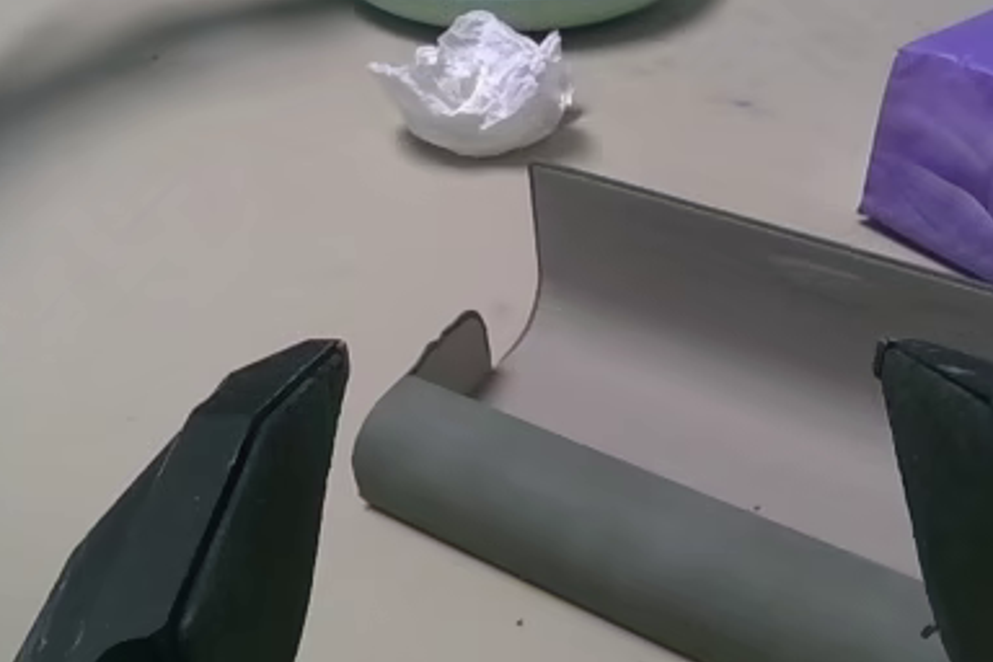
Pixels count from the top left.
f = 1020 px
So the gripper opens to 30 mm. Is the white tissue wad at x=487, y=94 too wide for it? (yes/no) yes
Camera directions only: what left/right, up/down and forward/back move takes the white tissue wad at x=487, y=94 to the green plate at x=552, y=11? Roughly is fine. right: 26 mm, then up: 51 mm, then forward: 80 mm
